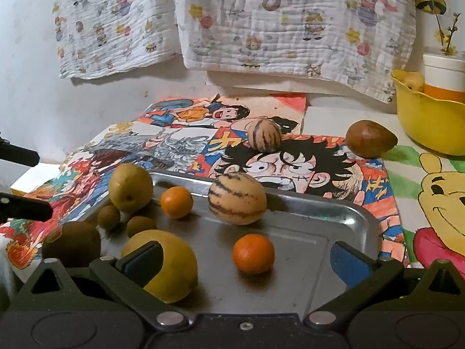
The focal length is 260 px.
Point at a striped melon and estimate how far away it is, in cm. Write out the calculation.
Pixel: (237, 197)
Opposite edges: (208, 198), (266, 198)
Apparent span = 266 - 208 = 58 px
Physical span ≈ 5.3 cm
Depth = focal length × physical span / apparent span = 260 × 5.3 / 58 = 23.8 cm
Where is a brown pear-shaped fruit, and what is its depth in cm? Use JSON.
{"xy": [368, 139], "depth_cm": 31.6}
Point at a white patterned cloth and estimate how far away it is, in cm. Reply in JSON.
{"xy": [312, 9], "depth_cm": 39.6}
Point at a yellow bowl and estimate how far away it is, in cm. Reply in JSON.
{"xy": [447, 127], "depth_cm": 28.5}
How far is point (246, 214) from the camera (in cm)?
23.0
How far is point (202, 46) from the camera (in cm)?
45.7
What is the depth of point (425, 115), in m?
0.304
